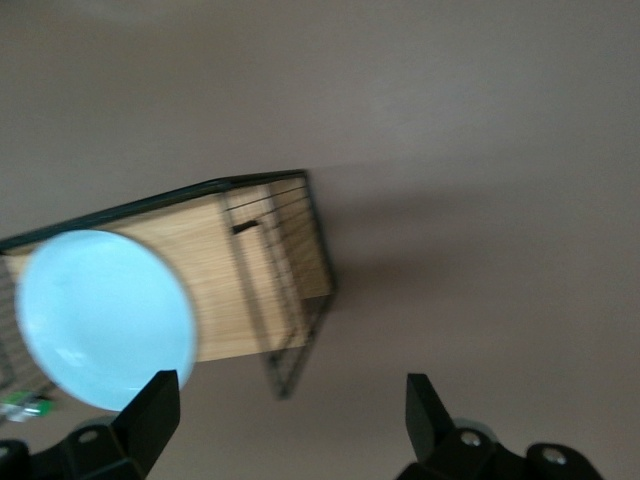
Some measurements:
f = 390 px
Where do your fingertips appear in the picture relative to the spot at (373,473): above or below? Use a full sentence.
The fingertips appear above the spot at (373,473) in the picture.
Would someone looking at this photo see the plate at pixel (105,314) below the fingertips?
No.
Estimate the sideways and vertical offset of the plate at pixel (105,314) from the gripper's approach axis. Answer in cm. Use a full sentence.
In the end effector's frame, pointing the fingers straight at the plate at pixel (105,314) calls for a shift of 20.1 cm to the left and 3.7 cm down.
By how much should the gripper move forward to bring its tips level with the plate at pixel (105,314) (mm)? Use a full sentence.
The axial distance from the jaws to the plate at pixel (105,314) is 213 mm.
